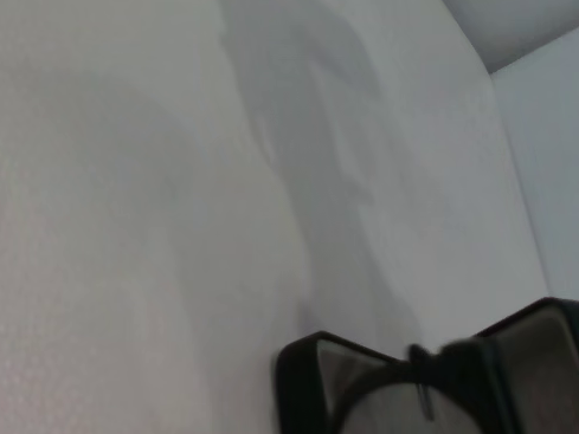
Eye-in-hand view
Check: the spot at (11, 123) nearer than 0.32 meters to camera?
yes
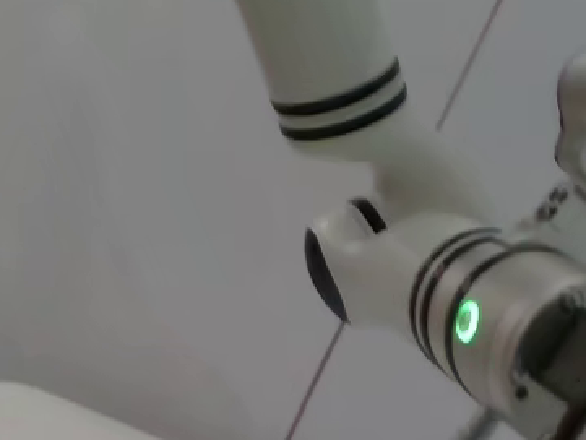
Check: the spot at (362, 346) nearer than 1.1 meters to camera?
yes
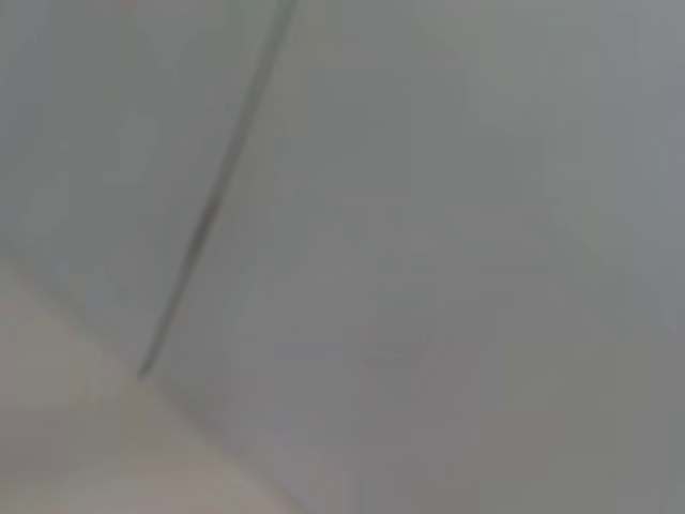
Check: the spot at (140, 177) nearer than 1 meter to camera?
yes
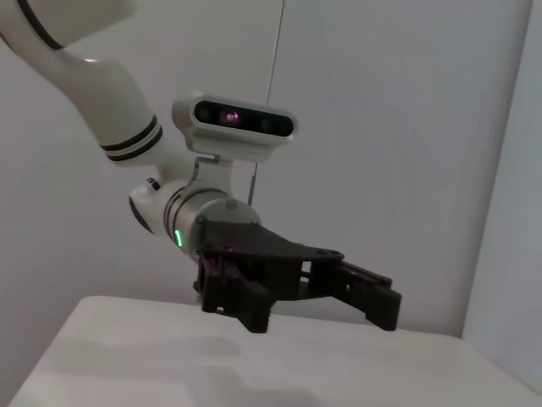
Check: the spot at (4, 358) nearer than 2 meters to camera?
yes
